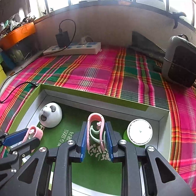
Operator: How far apart, point to point, are pixel (148, 71) and the green-lined box seen at (80, 93)?
Robot: Around 8.1 inches
Operator: Does the green-lined box seen at (80, 93) lie farther from the camera than pixel (48, 151)? Return a boolean.
Robot: True
Operator: Pixel (122, 59) vs pixel (78, 168), which is nearer the lens?
Robot: Pixel (78, 168)
Operator: Looking at this photo, what's the depth of pixel (142, 158)?
Robot: Around 2.4 inches
Operator: Who is nearer to the camera, pixel (59, 83) or pixel (136, 42)?
Robot: Pixel (59, 83)
Operator: Checking: how far is pixel (78, 168) from pixel (59, 83)?
Robot: Around 7.4 inches
Operator: depth from camera for pixel (148, 71)
Robot: Around 9.1 inches
